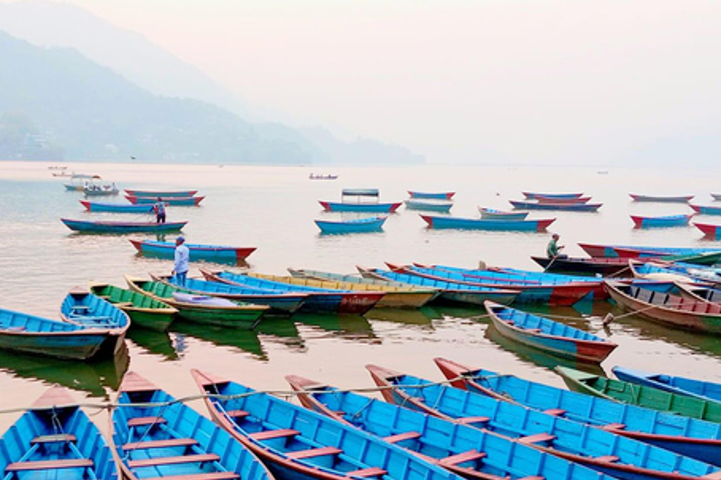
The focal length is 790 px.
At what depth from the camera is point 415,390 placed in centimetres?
1734

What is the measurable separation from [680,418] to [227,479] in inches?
340

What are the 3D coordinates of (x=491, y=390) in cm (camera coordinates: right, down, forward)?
(279, 322, 1698)

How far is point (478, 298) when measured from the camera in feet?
102

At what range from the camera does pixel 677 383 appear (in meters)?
18.2

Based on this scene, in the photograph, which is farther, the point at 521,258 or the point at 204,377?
the point at 521,258

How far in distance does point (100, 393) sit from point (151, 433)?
6.00 m

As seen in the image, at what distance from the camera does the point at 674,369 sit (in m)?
24.3

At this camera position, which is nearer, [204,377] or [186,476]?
[186,476]

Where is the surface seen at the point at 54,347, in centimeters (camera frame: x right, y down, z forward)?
(-860, 301, 2167)

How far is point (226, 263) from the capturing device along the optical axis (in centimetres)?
4335

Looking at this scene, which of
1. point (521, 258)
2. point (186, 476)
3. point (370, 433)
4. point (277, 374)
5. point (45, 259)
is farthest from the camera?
point (521, 258)

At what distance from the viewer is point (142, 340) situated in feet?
82.9

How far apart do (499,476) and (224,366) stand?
11450mm

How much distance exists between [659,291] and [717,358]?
5.83 m

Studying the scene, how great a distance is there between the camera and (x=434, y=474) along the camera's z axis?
1203 centimetres

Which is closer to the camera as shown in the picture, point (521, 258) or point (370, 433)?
point (370, 433)

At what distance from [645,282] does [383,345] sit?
483 inches

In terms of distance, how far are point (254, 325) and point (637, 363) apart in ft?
40.1

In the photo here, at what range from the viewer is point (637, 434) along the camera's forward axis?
1448cm

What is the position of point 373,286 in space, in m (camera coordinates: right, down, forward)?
(0.49, 1.80, 30.10)

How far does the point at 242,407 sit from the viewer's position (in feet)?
51.3

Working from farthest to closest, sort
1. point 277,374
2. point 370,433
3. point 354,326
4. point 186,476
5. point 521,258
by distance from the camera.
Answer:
point 521,258 > point 354,326 > point 277,374 > point 370,433 > point 186,476
